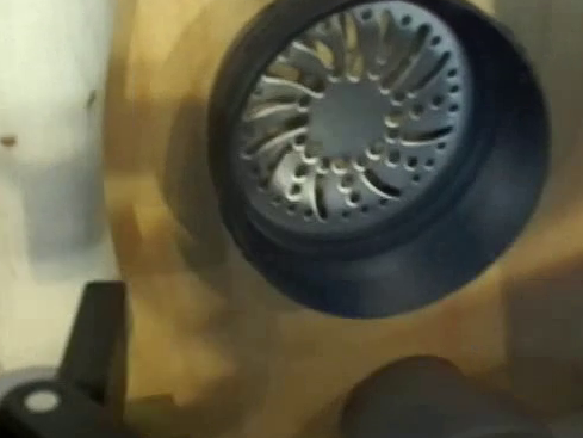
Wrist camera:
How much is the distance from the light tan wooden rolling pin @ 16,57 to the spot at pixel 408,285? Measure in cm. Approximately 13 cm.
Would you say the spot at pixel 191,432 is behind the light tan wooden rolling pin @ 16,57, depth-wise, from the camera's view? yes
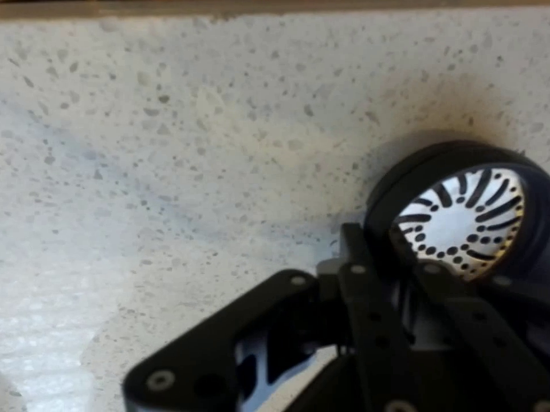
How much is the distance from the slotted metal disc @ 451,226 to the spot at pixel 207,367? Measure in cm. Approximately 13 cm.
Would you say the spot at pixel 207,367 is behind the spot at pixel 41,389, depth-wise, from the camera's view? no
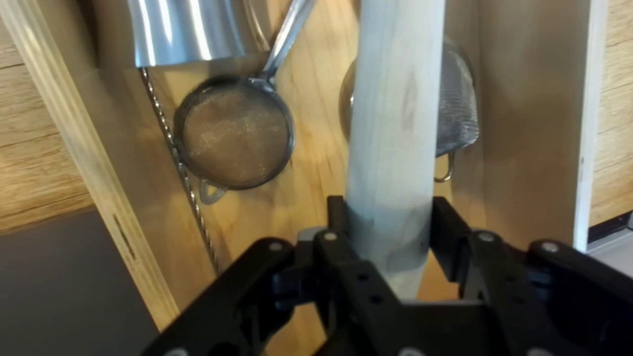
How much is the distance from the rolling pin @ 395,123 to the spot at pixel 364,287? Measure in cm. Approximately 7 cm.
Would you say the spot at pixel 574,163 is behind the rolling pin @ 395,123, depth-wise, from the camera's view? yes
